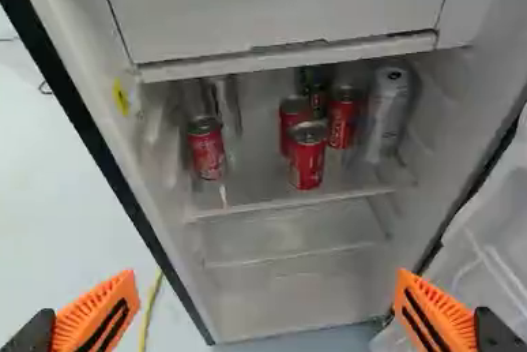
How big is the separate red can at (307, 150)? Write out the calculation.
Physical size: about 10.9 cm
Endpoints: (307, 122), (307, 188)
Apparent size = 188 - 122 = 66 px
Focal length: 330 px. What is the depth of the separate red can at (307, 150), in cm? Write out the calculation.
Depth = focal length * physical size / apparent size = 330 * 10.9 / 66 = 54.5 cm
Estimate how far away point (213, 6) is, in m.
0.303
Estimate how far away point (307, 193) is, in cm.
55.8
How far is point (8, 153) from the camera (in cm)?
129.1
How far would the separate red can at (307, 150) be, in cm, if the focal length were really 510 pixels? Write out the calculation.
Depth = focal length * physical size / apparent size = 510 * 10.9 / 66 = 84.2 cm
